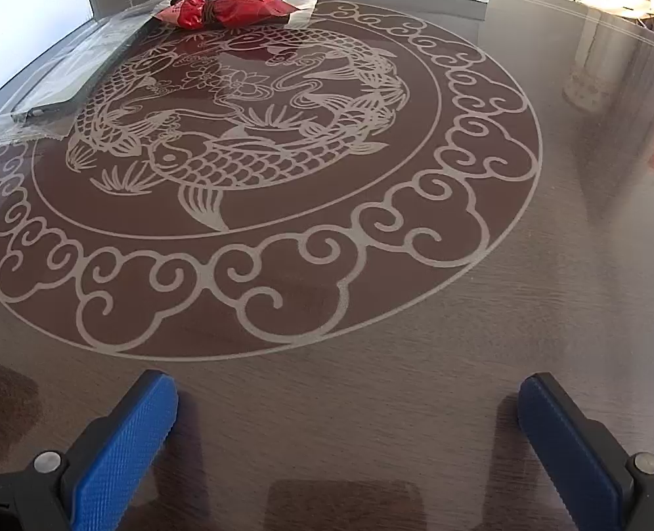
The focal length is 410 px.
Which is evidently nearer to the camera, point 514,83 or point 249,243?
point 249,243

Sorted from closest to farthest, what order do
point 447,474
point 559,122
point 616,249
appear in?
point 447,474
point 616,249
point 559,122

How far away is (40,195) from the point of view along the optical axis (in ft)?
0.57

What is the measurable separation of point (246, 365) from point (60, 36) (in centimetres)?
44.1

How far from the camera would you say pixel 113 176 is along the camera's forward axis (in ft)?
0.57

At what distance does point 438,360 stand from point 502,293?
0.04 m

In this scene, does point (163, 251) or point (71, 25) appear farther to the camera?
point (71, 25)

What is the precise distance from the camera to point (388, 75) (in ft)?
0.71

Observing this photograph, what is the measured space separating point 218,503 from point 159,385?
37 millimetres

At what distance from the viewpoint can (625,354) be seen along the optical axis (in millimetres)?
113

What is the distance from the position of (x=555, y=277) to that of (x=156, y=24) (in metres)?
0.36

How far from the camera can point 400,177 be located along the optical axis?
165 millimetres

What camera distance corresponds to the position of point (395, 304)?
131 millimetres

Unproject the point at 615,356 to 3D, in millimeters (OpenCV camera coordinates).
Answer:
(101, 33, 114)

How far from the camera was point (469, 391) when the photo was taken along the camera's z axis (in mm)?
112

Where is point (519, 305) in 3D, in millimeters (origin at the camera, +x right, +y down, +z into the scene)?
(66, 14, 128)

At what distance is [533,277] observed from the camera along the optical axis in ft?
0.44

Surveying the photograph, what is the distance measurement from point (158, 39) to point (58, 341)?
26.4 cm

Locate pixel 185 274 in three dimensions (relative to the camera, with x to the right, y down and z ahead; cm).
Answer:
(-5.1, 0.3, 14.1)

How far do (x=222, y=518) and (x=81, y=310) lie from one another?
3.60 inches

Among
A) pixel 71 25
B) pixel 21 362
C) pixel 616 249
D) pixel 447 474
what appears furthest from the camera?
pixel 71 25

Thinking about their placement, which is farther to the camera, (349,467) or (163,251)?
(163,251)

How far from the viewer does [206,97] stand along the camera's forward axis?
0.21 m
